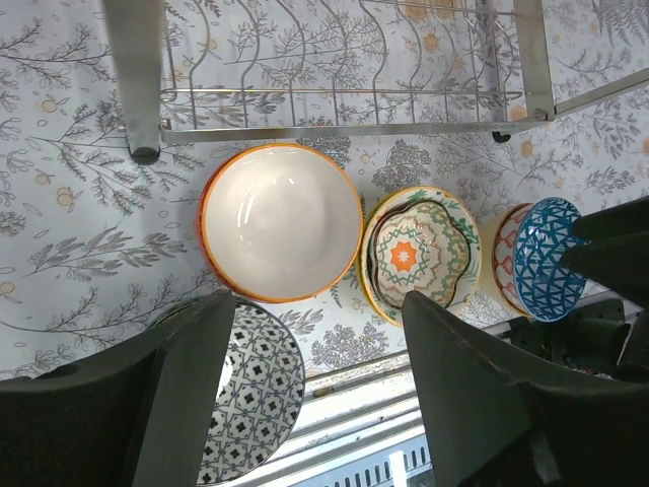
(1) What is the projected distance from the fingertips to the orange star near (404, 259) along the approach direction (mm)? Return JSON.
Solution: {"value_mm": 146}
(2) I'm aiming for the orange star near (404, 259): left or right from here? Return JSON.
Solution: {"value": "right"}
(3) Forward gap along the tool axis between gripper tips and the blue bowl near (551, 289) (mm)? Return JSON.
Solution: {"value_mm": 142}
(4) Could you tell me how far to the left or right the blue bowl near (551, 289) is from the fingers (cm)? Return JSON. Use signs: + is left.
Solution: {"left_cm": -23.2}
